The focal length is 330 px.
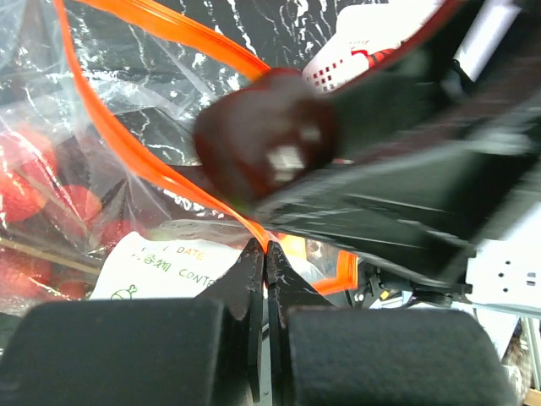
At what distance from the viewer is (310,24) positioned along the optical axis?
480mm

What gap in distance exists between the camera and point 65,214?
0.254m

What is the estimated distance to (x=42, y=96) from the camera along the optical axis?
258mm

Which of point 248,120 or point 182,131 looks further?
point 182,131

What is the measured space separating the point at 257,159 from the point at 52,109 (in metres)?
0.220

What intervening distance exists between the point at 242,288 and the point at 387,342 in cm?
5.5

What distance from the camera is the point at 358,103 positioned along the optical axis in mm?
158

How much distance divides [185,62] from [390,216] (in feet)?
1.002

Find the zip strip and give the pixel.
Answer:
[118, 152]

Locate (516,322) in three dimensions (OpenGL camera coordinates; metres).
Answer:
(0.791, -0.376, -1.051)

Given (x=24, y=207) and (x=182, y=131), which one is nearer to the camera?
(x=24, y=207)

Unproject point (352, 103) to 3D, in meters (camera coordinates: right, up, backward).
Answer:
(0.039, 0.049, -0.158)

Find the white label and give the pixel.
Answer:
[165,266]

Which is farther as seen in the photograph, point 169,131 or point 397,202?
point 169,131

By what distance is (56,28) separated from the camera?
27.4cm

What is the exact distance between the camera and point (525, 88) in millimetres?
88

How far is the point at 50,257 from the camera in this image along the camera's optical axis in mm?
250

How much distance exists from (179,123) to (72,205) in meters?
0.136

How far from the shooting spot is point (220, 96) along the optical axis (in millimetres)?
376
